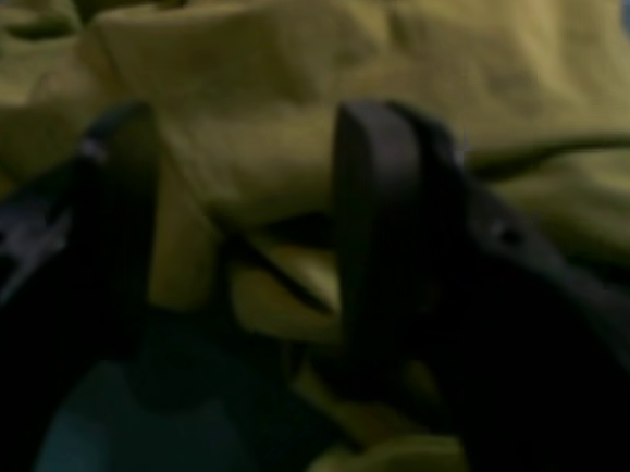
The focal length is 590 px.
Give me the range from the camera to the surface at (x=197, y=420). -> around 0.229 meters
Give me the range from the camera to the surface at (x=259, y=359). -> around 0.238 meters
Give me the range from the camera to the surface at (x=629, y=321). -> around 0.068 meters
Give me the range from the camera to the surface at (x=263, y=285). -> around 0.187 meters
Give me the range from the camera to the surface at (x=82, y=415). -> around 0.226 meters
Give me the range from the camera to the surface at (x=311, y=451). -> around 0.228 meters
